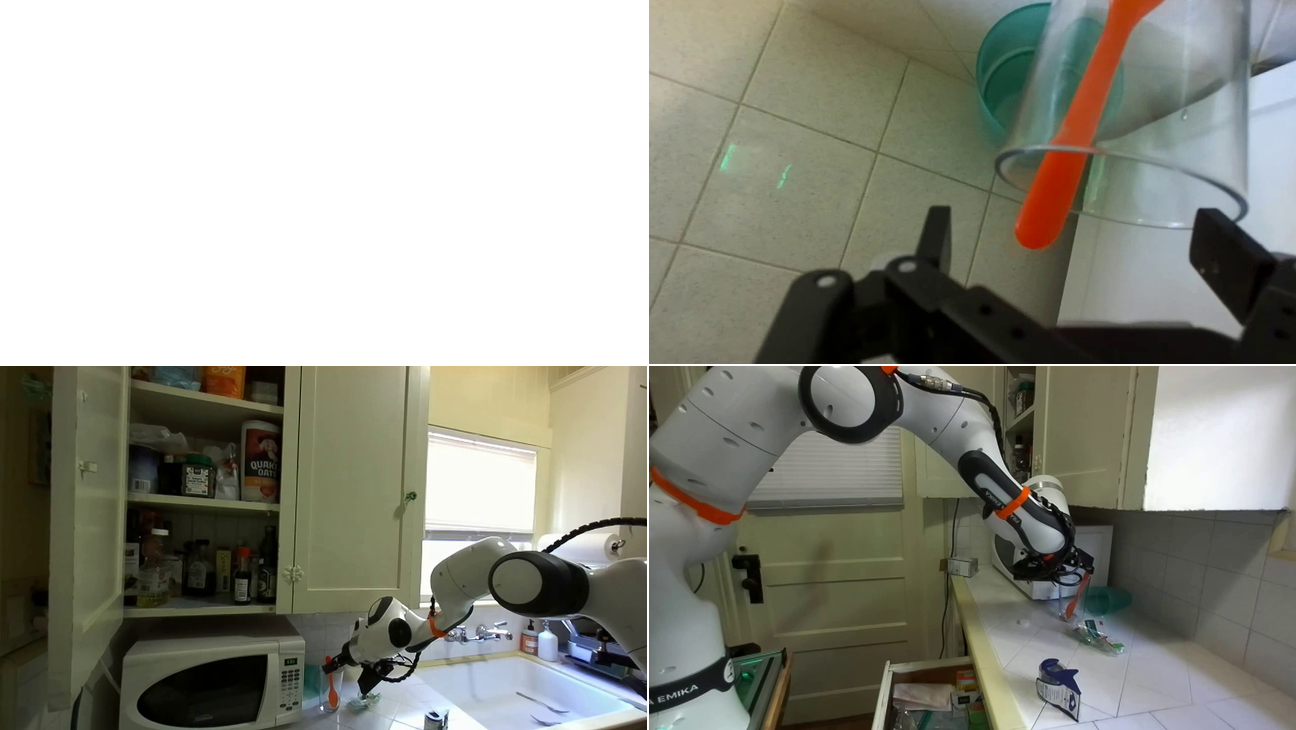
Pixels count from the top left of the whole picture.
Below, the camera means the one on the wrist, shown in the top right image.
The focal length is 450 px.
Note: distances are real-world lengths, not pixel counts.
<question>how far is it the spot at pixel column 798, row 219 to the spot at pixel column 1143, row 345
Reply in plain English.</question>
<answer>Taking depth into account, the spot at pixel column 798, row 219 and the spot at pixel column 1143, row 345 are 30.7 centimetres apart.</answer>
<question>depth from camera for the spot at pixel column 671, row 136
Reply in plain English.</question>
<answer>From the lens, the spot at pixel column 671, row 136 is about 32.0 centimetres away.</answer>
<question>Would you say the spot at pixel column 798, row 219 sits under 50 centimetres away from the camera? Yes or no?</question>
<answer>yes</answer>
